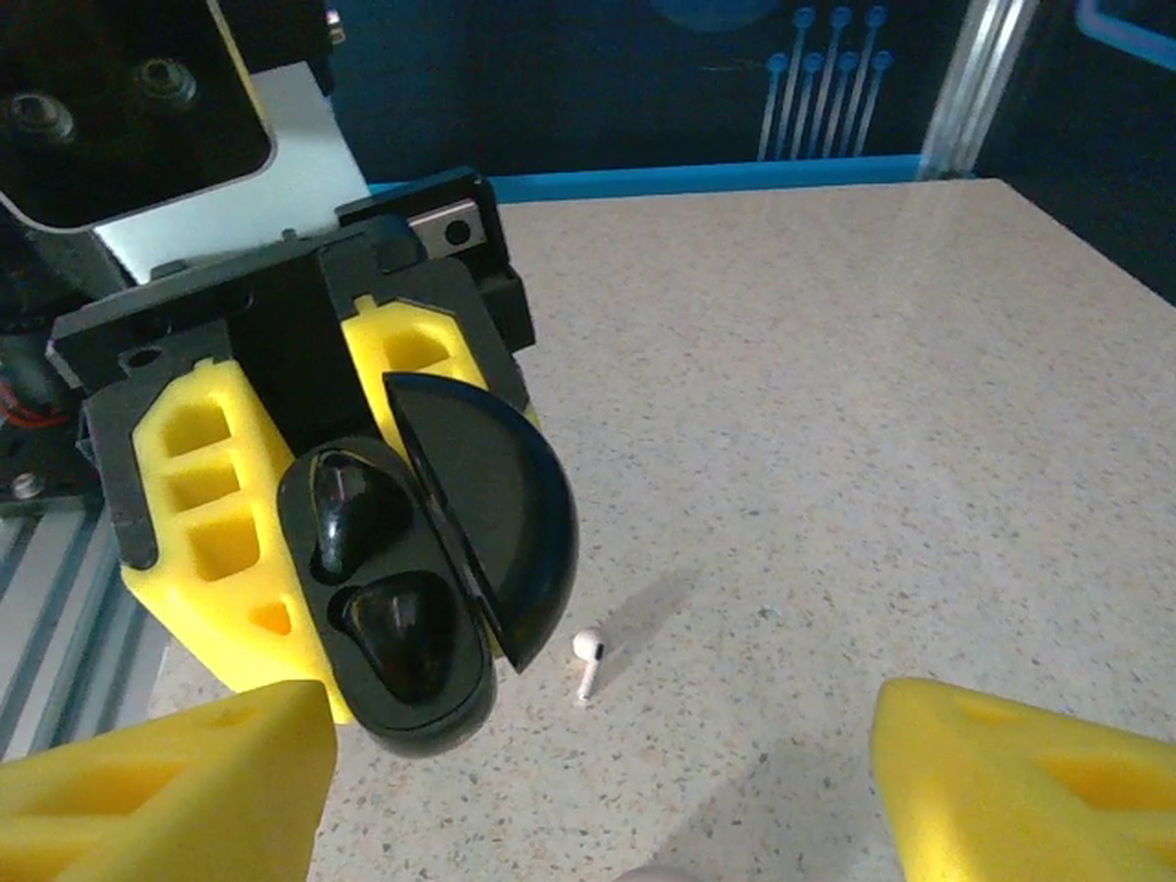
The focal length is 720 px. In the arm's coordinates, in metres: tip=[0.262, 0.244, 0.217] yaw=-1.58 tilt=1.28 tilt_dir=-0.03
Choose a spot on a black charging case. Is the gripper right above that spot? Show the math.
Black charging case: pixel (395, 625)
Going straight down, the gripper lands: below the image
Gap right in the image: about -0.027 m
Gap up in the image: about 0.008 m
Image right, in the arm's axes = (cos(yaw), sin(yaw)) = (cos(-1.58), sin(-1.58)) = (-0.009, -1.000)
Image up, in the arm's axes = (-sin(yaw), cos(yaw)) = (1.000, -0.009)
Move = gap right * image right + gap up * image up = -0.027 * (-0.009, -1.000) + 0.008 * (1.000, -0.009) = (0.008, 0.027) m
Goal = tip + move = (0.262, 0.244) + (0.008, 0.027) = (0.270, 0.271) m
Distance to move = sqrt(0.008^2 + 0.027^2) = 0.028 m
Lined up (within 0.02 m)? 0.028 >= 0.02, so no
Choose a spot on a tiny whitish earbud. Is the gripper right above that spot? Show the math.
Tiny whitish earbud: pixel (592, 656)
Going straight down, the gripper lands: below the image
Gap right in the image: about 0.008 m
Gap up in the image: about 0.125 m
Image right, in the arm's axes = (cos(yaw), sin(yaw)) = (cos(-1.58), sin(-1.58)) = (-0.009, -1.000)
Image up, in the arm's axes = (-sin(yaw), cos(yaw)) = (1.000, -0.009)
Move = gap right * image right + gap up * image up = 0.008 * (-0.009, -1.000) + 0.125 * (1.000, -0.009) = (0.125, -0.009) m
Goal = tip + move = (0.262, 0.244) + (0.125, -0.009) = (0.387, 0.235) m
Distance to move = sqrt(0.125^2 + (-0.009)^2) = 0.125 m
Lined up (within 0.02 m)? 0.125 >= 0.02, so no
